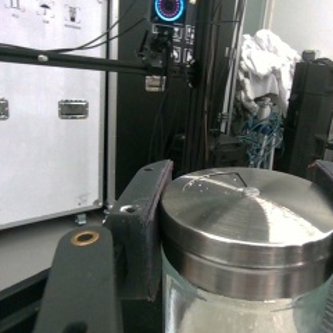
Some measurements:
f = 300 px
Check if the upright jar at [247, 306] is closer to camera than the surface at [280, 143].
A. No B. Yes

B.

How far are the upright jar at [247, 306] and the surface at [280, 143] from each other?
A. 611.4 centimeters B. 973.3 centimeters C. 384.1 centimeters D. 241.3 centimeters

D.

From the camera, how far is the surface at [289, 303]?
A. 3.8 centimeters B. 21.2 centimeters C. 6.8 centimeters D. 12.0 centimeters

C.

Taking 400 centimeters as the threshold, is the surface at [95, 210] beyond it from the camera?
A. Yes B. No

B.

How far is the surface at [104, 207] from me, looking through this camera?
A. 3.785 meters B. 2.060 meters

B.

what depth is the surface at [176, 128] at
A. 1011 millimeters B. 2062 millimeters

B.

